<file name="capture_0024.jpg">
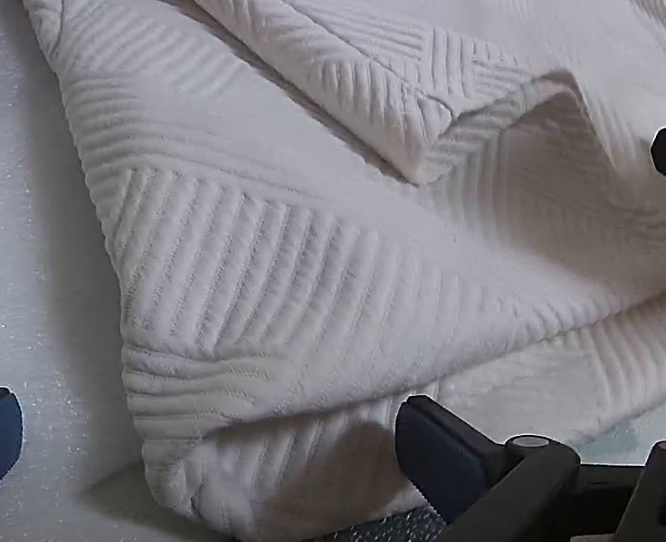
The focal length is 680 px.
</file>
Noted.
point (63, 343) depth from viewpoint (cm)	15.5
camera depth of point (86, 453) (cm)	13.9
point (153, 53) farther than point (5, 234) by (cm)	3.2
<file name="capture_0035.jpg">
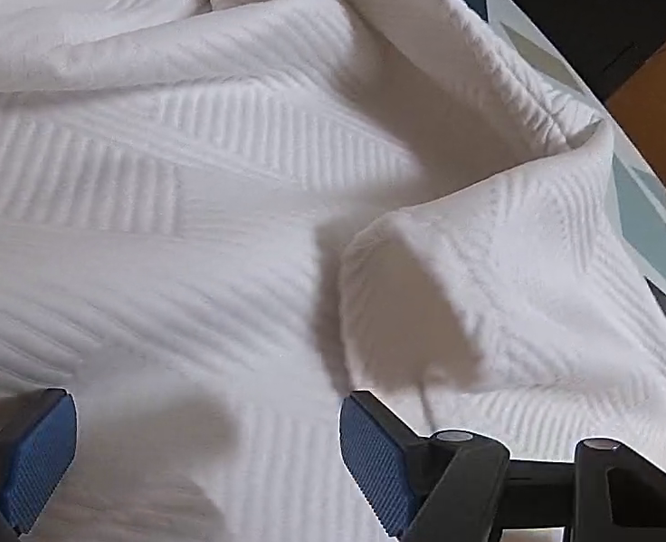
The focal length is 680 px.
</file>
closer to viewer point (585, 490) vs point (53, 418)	point (585, 490)
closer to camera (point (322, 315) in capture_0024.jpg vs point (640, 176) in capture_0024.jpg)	point (322, 315) in capture_0024.jpg
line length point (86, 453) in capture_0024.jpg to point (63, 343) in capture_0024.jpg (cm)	3.0
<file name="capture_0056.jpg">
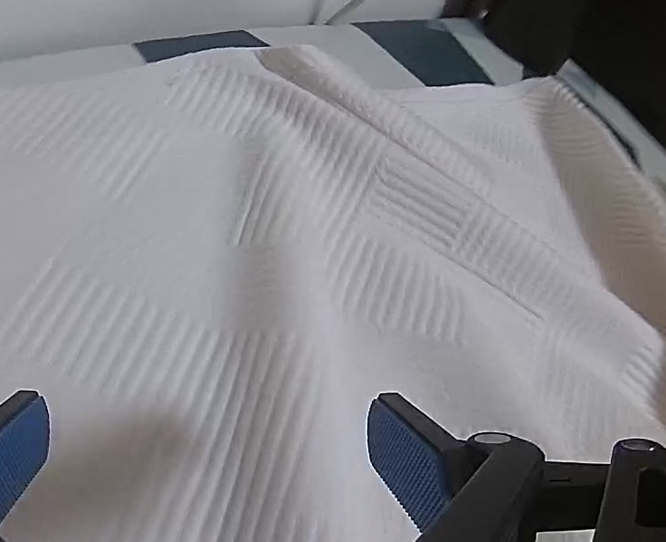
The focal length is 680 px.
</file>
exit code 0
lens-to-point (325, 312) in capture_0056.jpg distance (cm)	26.0
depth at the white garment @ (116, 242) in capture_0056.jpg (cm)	23.7
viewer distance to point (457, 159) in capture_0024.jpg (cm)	21.5
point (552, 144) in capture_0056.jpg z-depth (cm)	45.4
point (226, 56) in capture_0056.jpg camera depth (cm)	33.6
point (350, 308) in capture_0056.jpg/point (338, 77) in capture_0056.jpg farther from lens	point (338, 77) in capture_0056.jpg
